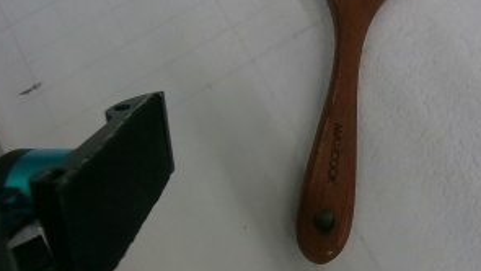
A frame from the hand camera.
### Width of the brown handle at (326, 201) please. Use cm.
approx. 1.8 cm

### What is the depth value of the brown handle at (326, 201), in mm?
approx. 147 mm

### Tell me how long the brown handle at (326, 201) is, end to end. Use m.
approx. 0.094 m

